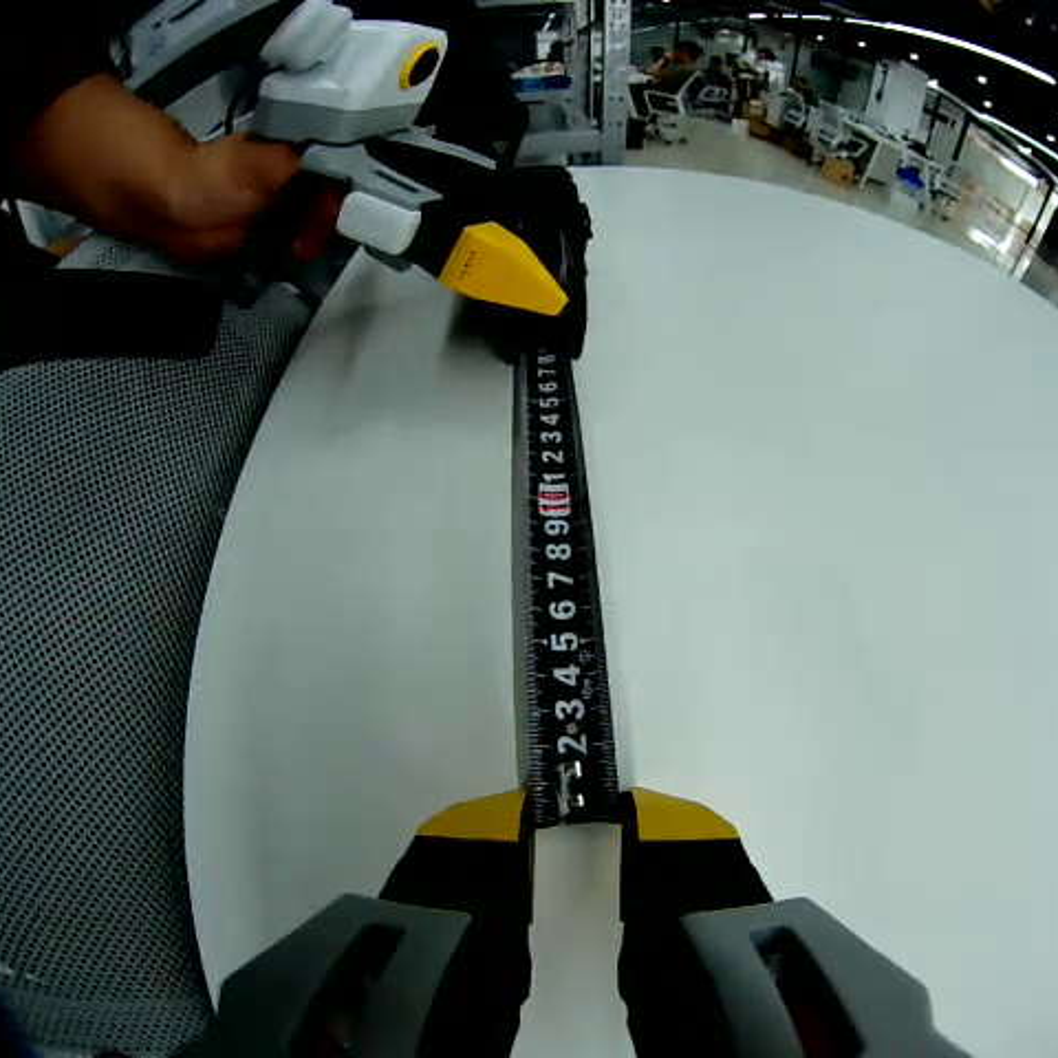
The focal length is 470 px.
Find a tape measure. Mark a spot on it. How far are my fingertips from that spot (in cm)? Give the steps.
Where the fingertips would meet: pixel (592, 773), depth ≈ 12.5 cm
Tape measure: pixel (569, 781), depth ≈ 10.7 cm
Forward = object depth - fingertip depth = 10.7 - 12.5 = -1.8 cm
Right of the fingertips ≈ -0.6 cm
Down from the fingertips ≈ -0.7 cm
Distance = √(forward² + right² + down²) = √((-1.8)² + (-0.6)² + (-0.7)²) = 2.0 cm
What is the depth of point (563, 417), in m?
0.172
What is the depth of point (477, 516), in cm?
16.9
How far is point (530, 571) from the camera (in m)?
0.138
